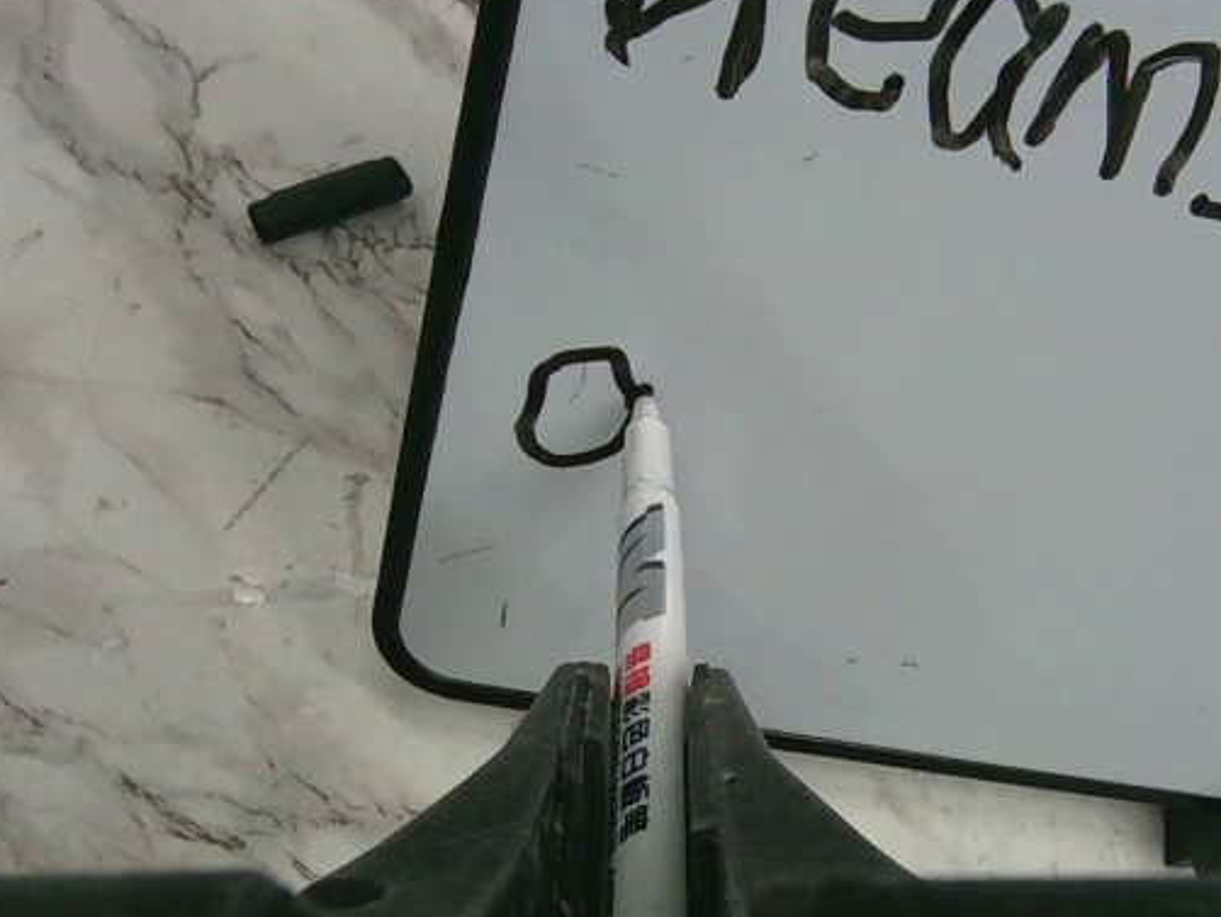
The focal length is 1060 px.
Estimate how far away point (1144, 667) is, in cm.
25.1
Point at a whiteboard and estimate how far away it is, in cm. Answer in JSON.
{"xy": [1197, 490], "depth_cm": 22.1}
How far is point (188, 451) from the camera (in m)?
0.253
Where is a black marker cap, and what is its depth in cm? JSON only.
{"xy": [366, 186], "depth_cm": 27.9}
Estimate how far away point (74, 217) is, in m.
0.260
